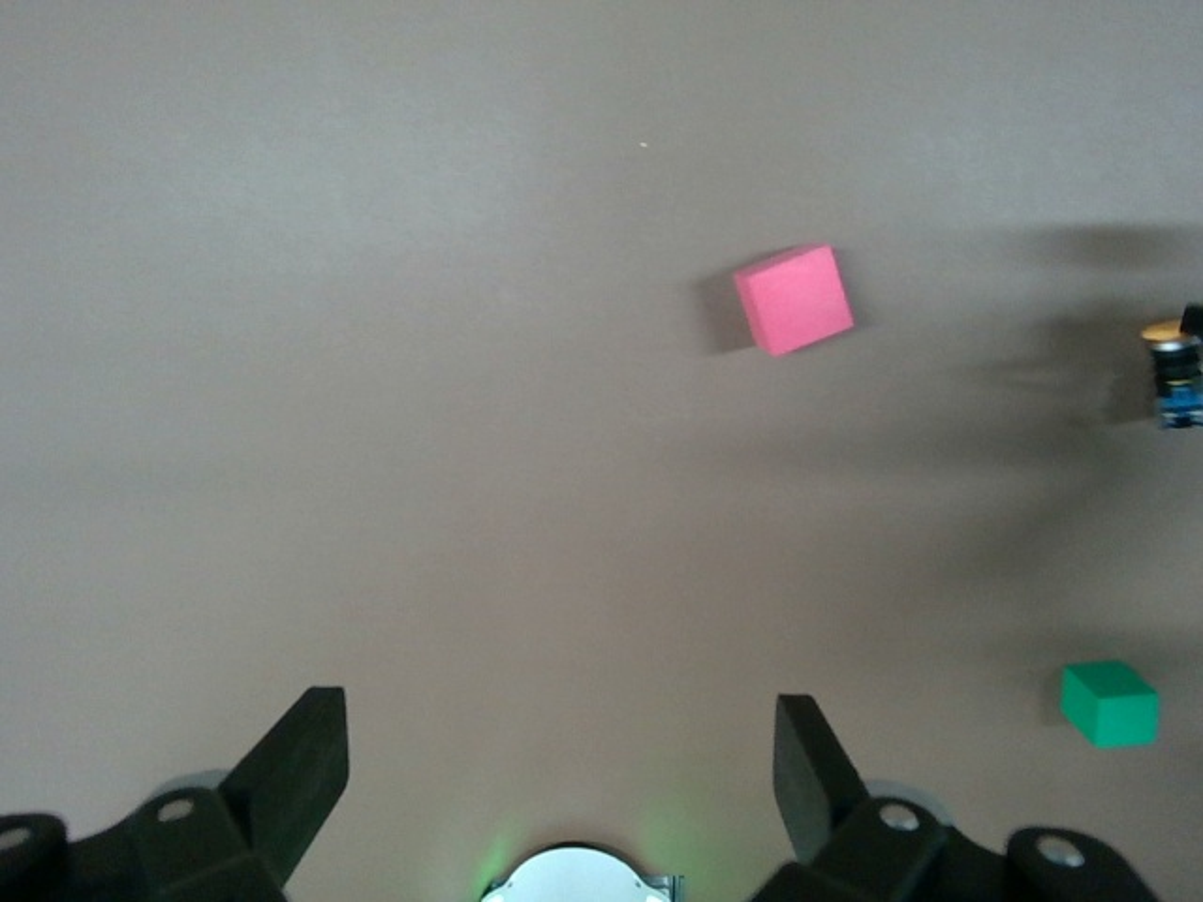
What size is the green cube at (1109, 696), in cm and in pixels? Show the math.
True size ≈ 7.4 cm
Opposite edges: (1109, 660), (1109, 748)
Size in the image = 748 - 660 = 88 px
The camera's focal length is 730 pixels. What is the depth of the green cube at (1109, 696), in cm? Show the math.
Depth = focal length × true size / size in the image = 730 × 7.4 / 88 = 61.4 cm
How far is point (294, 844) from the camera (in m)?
0.125
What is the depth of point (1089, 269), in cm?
54.6
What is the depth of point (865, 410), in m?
0.578
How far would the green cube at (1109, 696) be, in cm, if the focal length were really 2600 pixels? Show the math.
Depth = focal length × true size / size in the image = 2600 × 7.4 / 88 = 218.6 cm
